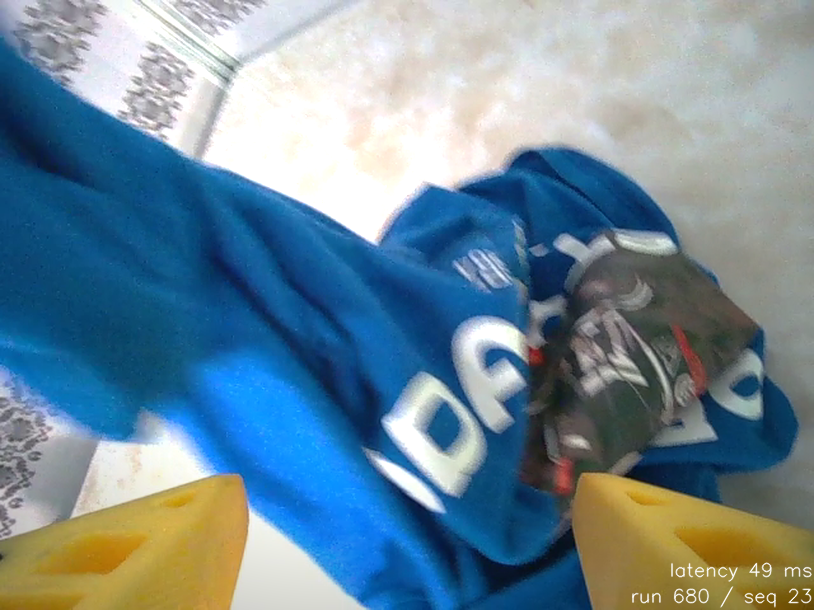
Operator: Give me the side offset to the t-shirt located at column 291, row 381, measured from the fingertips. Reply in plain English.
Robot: The sideways correction needed to align the end effector with the t-shirt located at column 291, row 381 is 3.0 cm to the left.
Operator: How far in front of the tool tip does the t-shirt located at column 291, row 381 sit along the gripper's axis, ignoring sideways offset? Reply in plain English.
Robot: In the gripper's forward direction, the gap from the tips to the t-shirt located at column 291, row 381 measures 3.7 cm.
